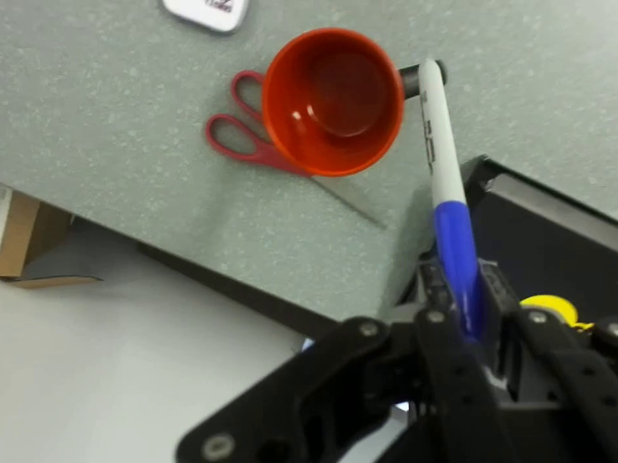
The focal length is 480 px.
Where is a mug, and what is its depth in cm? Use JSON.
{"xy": [283, 92], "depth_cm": 32.3}
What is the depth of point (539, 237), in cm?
33.6
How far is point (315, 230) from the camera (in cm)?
41.8
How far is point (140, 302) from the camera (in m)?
0.770
